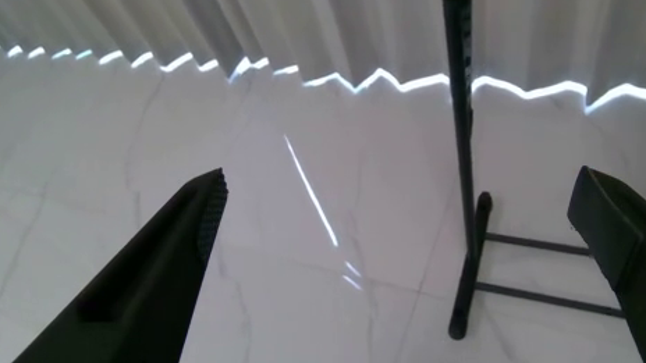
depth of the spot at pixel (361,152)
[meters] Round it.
Depth: 1.39 m.
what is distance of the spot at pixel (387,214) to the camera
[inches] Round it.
About 48 in from the camera.
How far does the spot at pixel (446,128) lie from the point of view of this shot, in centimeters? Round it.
Maybe 135 cm.
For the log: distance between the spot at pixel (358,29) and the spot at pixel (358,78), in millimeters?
The distance is about 176 mm.
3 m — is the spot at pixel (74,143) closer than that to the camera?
Yes.
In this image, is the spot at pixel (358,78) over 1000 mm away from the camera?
Yes.
